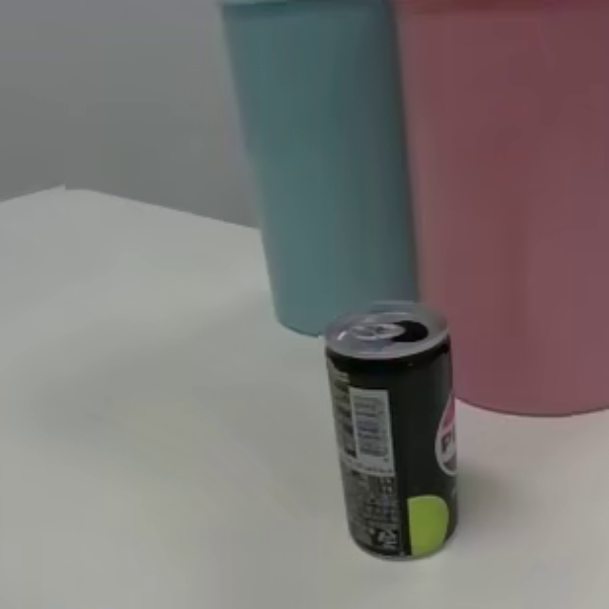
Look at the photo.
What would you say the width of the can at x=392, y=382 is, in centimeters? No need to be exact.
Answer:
It measures about 5 cm.
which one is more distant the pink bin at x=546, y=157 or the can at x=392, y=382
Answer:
The pink bin is deeper.
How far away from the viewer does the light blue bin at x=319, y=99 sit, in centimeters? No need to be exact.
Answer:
47 cm, roughly.
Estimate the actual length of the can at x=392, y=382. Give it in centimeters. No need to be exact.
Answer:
Around 11 cm long.
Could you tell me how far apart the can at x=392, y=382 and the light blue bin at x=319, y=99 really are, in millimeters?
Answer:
Best guess: 246 mm.
